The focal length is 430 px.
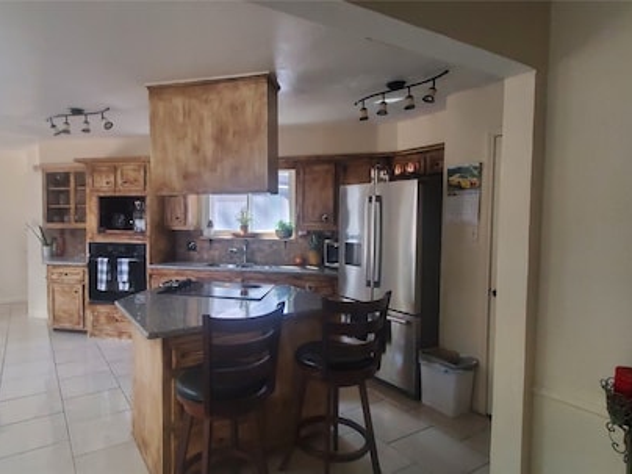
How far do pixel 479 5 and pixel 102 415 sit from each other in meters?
3.43

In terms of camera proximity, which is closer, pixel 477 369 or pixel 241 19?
pixel 241 19

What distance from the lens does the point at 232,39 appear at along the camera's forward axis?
2.48 metres

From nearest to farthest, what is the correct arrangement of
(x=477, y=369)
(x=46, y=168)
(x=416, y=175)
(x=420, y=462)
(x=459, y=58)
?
(x=459, y=58)
(x=420, y=462)
(x=477, y=369)
(x=416, y=175)
(x=46, y=168)

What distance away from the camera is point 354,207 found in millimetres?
4077

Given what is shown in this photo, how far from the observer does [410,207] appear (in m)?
3.61

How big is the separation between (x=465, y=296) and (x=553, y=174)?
72.4 inches

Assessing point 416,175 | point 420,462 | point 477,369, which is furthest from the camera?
point 416,175

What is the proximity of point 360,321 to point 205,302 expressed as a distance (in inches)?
41.8

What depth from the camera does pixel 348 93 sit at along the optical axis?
3586mm

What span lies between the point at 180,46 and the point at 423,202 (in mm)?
2194

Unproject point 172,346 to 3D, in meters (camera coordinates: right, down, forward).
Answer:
(-0.78, 0.59, 2.28)

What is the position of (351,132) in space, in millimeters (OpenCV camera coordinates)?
(366, -1147, 4799)

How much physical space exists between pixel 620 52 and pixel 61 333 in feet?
19.2

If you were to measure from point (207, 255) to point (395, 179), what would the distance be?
2.50m

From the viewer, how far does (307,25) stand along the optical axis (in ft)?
7.58

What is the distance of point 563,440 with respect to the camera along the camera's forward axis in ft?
6.29

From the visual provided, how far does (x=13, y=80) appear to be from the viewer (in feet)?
10.1

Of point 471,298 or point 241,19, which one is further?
point 471,298

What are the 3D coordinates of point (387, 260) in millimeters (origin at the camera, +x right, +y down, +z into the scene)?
(591, 200, 3778)

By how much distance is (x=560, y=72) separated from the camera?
190cm

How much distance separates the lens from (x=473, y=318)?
3547 mm

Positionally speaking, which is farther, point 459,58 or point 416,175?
point 416,175
